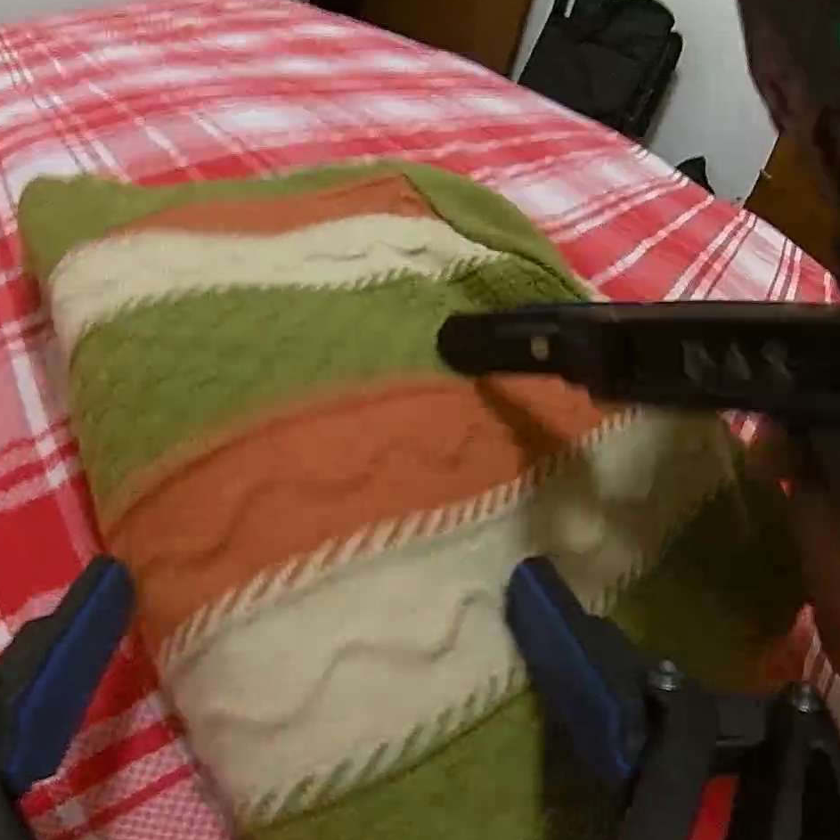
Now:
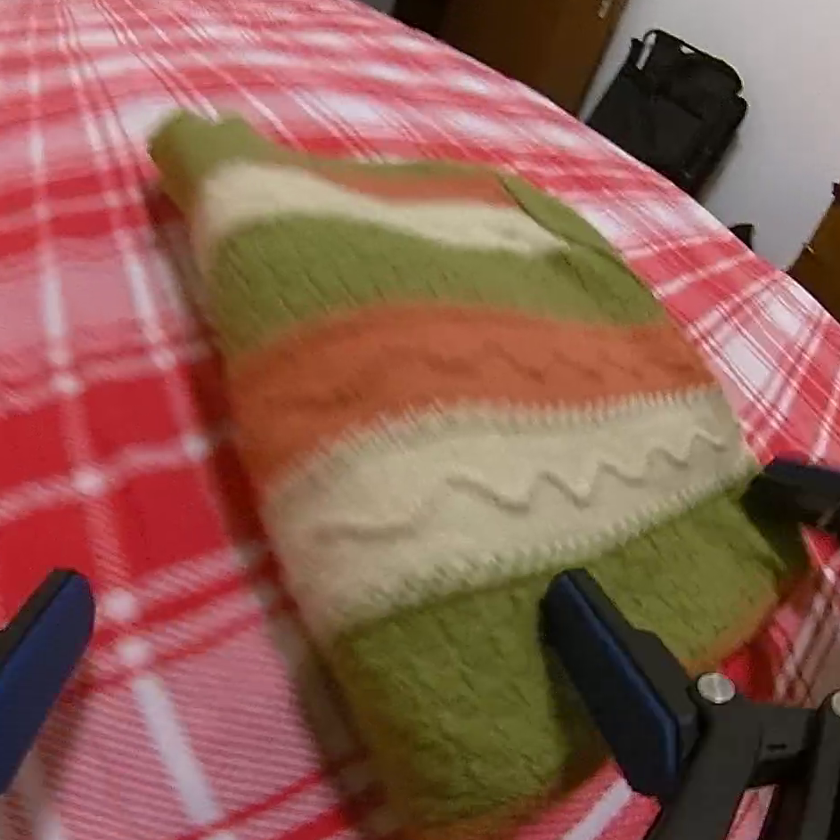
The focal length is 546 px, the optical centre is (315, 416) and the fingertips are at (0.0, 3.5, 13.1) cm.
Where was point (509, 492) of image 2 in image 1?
[424, 635]
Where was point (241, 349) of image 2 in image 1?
[111, 489]
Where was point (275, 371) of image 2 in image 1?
[145, 522]
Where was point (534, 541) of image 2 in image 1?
[462, 689]
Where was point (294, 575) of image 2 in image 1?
[200, 758]
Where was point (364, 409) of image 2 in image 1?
[236, 569]
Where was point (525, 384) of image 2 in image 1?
[436, 479]
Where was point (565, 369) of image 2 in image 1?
[485, 441]
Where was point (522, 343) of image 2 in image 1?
[429, 420]
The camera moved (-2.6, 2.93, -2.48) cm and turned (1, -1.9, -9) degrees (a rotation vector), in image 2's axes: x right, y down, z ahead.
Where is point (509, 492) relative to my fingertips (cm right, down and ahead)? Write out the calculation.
Same point in image 1: (424, 635)
Lens distortion: noticeable, but triangulation still works here
Corrected for the turn = (424, 635) rotated by (-1, 1.9, 9) degrees = (407, 664)
Disparity in y = 664 − 492 = 172 px
Pixels from centre = 664 − 416 = 248 px
Depth = (focal length × move down − pixels from centre × move ahead) / disparity = (546 × 2.93 − 248 × (-2.48)) / 172 = (1599.78 − (-615.04)) / 172 = 2214.82 / 172 = 12.9 cm
Right of the camera ≈ 4.8 cm
Down from the camera ≈ 1.9 cm
From the fingertips = (right, down, depth) − fingertips = (4.8, 1.9, 12.9) − (0.0, 3.5, 13.1) = (4.8, -1.6, -0.2) cm
Would the fingertips close on that exact spot? maybe
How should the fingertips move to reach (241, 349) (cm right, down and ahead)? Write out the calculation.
Same point in image 1: (111, 489)
Lens distortion: small
Corrected for the turn = (111, 489) rotated by (-1, 1.9, 9) degrees = (121, 467)
Disparity in x = 121 − 241 = -120 px
Pixels from centre = 121 − 315 = -194 px
Depth = (focal length × move right − pixels from centre × move ahead) / disparity = (546 × (-2.6) − (-194) × (-2.48)) / (-120) = (-1419.6 − 481.12) / (-120) = -1900.72 / (-120) = 15.8 cm
Right of the camera = (x − centre x) × depth / focal length = (241 − 315) × 15.8 / 546 = -2.1 cm
Down from the camera = (y − centre y) × depth / focal length = (349 − 416) × 15.8 / 546 = -1.9 cm
From the fingertips = (right, down, depth) − fingertips = (-2.1, -1.9, 15.8) − (0.0, 3.5, 13.1) = (-2.1, -5.4, 2.7) cm
Would the fingertips close on that exact spot? no
